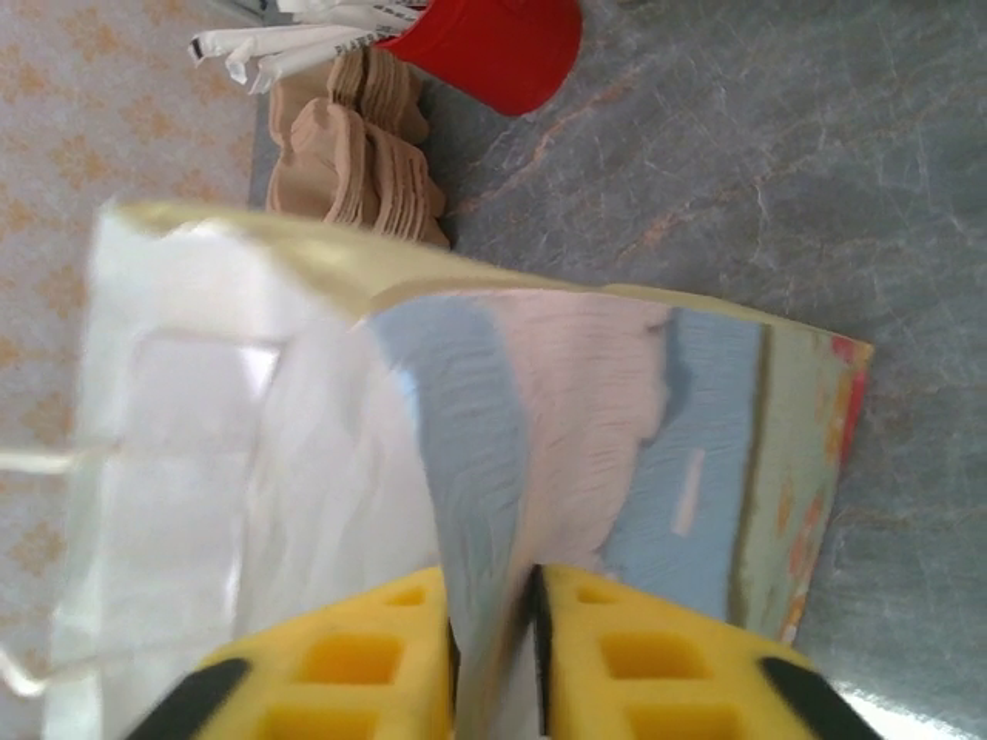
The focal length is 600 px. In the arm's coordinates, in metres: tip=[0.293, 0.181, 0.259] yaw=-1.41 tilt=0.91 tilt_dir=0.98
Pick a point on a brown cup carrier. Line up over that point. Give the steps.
Brown cup carrier: at (344, 170)
Where the gripper would land: (873, 489)
Gap right in the picture ≈ -0.244 m
Gap up in the picture ≈ 0.188 m
Picture right, in the arm's axes = (cos(yaw), sin(yaw)) = (cos(-1.41), sin(-1.41)) = (0.160, -0.987)
Picture up, in the arm's axes = (-sin(yaw), cos(yaw)) = (0.987, 0.160)
Move = gap right · picture right + gap up · picture up = -0.244 · (0.160, -0.987) + 0.188 · (0.987, 0.160) = (0.147, 0.271) m
Goal = tip + move = (0.293, 0.181) + (0.147, 0.271) = (0.440, 0.452) m
Length of the move = √(0.147² + 0.271²) = 0.308 m
Lined up already (within 0.02 m)? 0.308 ≥ 0.02, so no
